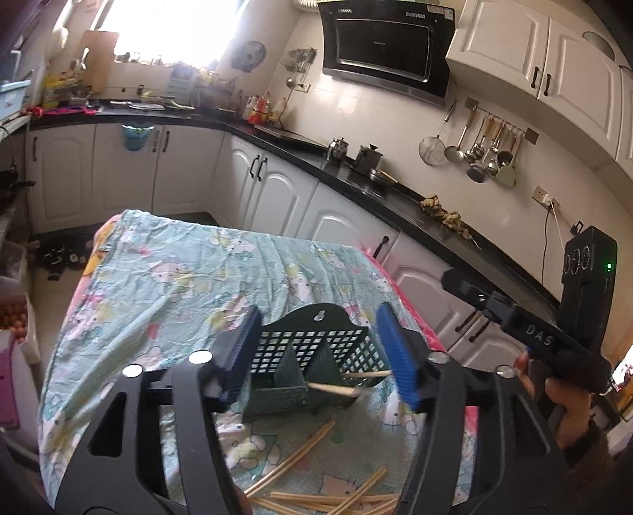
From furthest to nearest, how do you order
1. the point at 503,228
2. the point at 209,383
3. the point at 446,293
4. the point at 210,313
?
the point at 503,228
the point at 446,293
the point at 210,313
the point at 209,383

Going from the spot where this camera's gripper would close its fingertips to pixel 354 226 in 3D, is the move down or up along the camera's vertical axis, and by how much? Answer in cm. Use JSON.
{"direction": "up", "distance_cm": 13.1}

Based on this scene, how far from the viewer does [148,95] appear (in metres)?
1.067

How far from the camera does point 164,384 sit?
0.064 m

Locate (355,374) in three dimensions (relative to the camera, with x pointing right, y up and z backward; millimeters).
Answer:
(47, -147, -265)

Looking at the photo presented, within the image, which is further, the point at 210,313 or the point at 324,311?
the point at 210,313

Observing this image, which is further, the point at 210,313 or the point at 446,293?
the point at 446,293

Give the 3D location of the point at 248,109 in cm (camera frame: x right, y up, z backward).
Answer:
(-52.0, 109.1, -159.2)

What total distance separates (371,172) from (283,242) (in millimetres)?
641

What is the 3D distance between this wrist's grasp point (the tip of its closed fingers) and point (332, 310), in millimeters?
155

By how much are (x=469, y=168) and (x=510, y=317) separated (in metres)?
1.224

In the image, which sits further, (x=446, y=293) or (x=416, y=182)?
(x=416, y=182)

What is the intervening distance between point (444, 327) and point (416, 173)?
2.800 feet

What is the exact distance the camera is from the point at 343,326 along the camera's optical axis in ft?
1.003

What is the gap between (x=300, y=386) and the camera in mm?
230

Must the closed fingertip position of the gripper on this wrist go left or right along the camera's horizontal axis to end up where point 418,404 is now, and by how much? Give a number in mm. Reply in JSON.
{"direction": "right", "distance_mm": 36}

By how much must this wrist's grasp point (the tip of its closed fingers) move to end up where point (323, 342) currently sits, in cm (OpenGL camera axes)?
(0.9, -8.3, -17.7)

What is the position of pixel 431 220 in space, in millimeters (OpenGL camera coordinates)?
(502, 141, -972)

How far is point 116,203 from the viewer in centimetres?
103.8

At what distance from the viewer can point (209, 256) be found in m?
0.505

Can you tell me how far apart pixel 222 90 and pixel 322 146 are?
1000 millimetres

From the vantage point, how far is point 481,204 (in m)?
1.019

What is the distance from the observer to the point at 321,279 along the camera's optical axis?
0.592 meters

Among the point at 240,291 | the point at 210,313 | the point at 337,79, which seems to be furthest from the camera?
the point at 337,79

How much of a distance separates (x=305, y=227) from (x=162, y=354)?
832 mm

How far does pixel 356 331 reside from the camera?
0.324m

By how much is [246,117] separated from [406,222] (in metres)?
1.509
